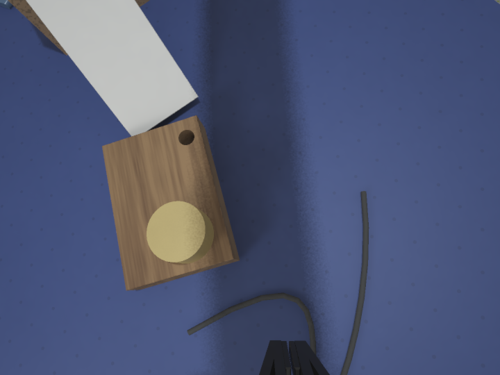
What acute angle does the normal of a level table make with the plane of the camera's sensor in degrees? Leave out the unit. 73
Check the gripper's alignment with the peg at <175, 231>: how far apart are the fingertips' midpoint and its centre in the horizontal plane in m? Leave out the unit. 0.100
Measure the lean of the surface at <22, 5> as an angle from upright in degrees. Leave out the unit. 0
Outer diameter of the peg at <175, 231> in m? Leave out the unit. 0.044
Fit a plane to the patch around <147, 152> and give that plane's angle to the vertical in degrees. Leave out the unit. 90
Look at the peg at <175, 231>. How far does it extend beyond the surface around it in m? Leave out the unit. 0.025
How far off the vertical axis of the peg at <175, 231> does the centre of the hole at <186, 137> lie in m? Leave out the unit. 0.082
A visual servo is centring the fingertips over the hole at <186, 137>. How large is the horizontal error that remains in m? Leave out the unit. 0.164
